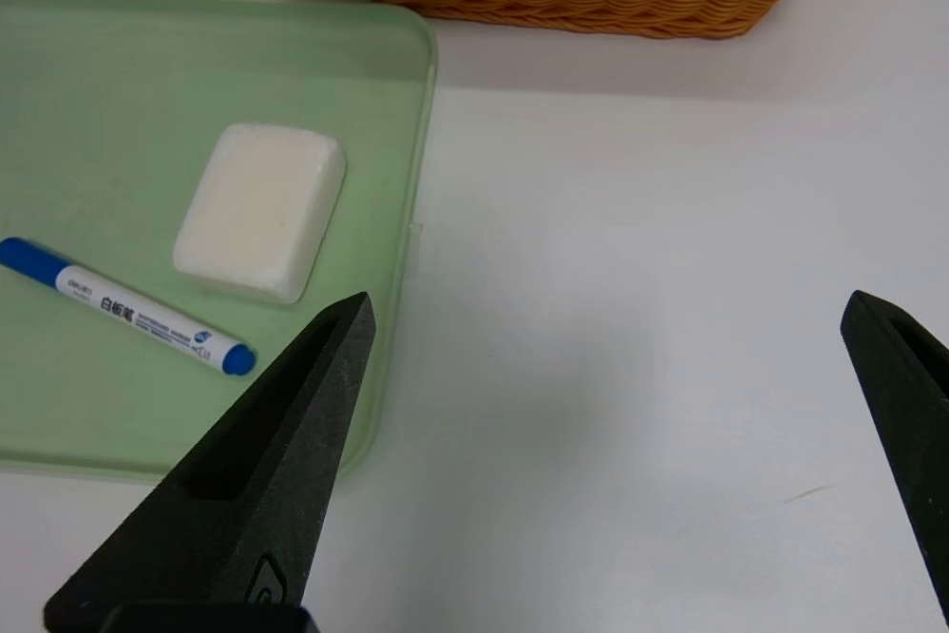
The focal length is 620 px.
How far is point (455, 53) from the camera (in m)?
0.351
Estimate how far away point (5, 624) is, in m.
0.270
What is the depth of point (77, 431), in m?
0.293
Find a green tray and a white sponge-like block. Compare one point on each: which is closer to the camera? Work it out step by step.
Green tray: at (98, 84), depth: about 34.9 cm
White sponge-like block: at (250, 236), depth: about 28.9 cm
Comparison: 28.9 < 34.9
Closer to the camera: white sponge-like block
